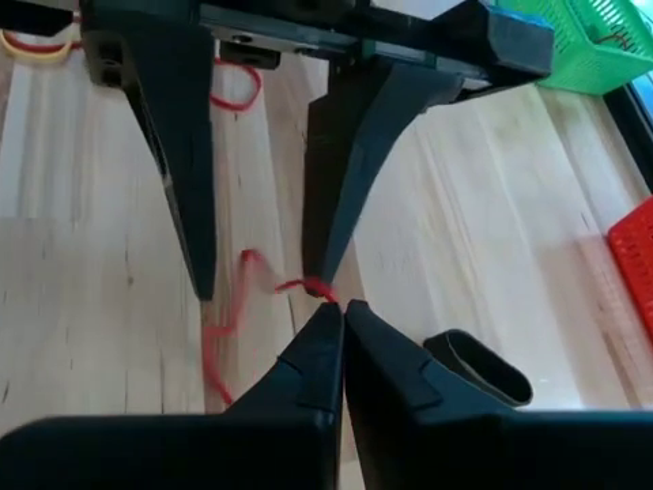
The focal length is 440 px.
[INFO] farther object (pixel column 533, row 87 | pixel column 574, row 300): pixel column 533, row 87
[INFO] nearer the camera, pixel column 446, row 289 or pixel column 596, row 200: pixel column 446, row 289
[INFO] farther one between pixel column 623, row 105 and pixel column 153, row 23: pixel column 623, row 105
[INFO] pixel column 369, row 236 depth from viewpoint (cm): 25.9
[INFO] estimated 3D distance, pixel column 533, row 87 to pixel column 574, row 300 (cm): 20.7
[INFO] spatial distance pixel column 153, row 23 to pixel column 369, row 236 (cm): 17.9
[INFO] 3D dist pixel column 446, row 289 to pixel column 596, row 200 (cm): 19.3
